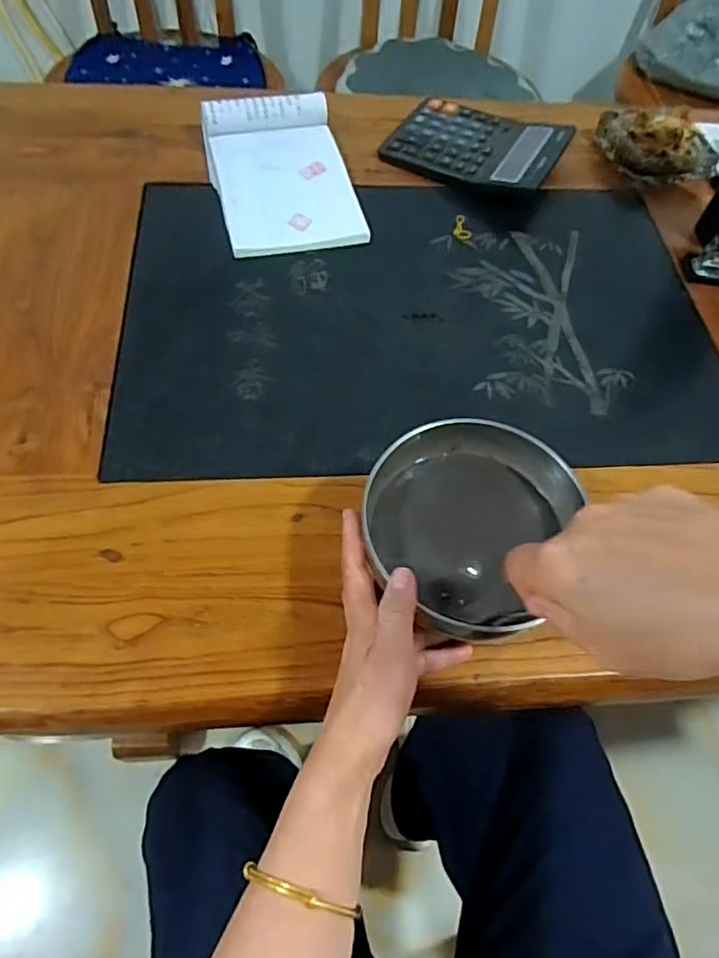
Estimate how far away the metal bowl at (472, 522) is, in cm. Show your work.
Opposite edges: (360, 505), (585, 505)
True size ≈ 16.0 cm
Apparent size = 585 − 360 = 225 px
Focal length ≈ 600 px
Distance from the camera = focal length × true size / apparent size = 600 × 16.0 / 225 = 42.7 cm
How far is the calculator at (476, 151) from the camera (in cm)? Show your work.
Opposite edges: (393, 132), (556, 164)
True size ≈ 20.6 cm
Apparent size = √((556 − 393)² + (164 − 132)²) = 166 px
Distance from the camera = focal length × true size / apparent size = 600 × 20.6 / 166 = 74.5 cm
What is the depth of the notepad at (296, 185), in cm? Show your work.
Opposite edges: (274, 95), (296, 253)
True size ≈ 18.3 cm
Apparent size = √((296 − 274)² + (253 − 95)²) = 160 px
Distance from the camera = focal length × true size / apparent size = 600 × 18.3 / 160 = 68.6 cm
